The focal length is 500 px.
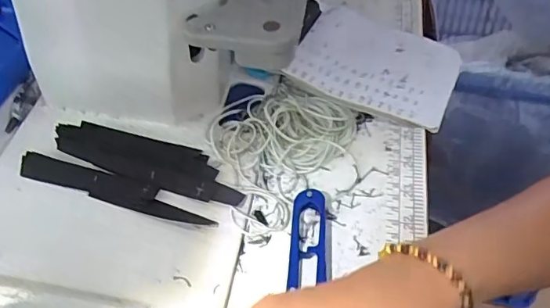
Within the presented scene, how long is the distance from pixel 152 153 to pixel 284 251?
11.8cm

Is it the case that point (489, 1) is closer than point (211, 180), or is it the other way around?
point (211, 180)

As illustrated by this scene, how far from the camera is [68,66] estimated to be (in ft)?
1.174

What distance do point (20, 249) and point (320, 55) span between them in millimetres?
263

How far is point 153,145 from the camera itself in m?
0.364

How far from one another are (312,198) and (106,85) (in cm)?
17.0

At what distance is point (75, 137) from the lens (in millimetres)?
356

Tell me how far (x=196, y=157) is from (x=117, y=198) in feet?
0.197

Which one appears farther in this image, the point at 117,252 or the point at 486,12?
the point at 486,12

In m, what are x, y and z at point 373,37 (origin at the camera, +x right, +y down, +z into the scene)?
(0.086, -0.102, 0.441)

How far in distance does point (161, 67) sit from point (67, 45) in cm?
6.5

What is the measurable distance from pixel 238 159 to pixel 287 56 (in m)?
0.086

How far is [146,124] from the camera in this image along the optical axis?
385 millimetres

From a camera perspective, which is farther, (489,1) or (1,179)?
(489,1)

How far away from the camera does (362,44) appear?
1.415 ft

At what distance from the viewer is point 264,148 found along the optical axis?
0.369 m

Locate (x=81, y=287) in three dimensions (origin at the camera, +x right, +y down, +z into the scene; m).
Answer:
(-0.114, 0.079, 0.297)

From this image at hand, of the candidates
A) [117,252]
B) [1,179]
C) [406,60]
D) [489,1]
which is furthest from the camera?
[489,1]

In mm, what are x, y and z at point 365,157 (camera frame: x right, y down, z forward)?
(65, 3, 364)

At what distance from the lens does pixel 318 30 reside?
17.36 inches

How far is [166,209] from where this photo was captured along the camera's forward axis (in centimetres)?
33.3

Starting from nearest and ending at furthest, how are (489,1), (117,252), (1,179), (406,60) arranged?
(117,252) → (1,179) → (406,60) → (489,1)

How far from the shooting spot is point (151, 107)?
1.228 ft
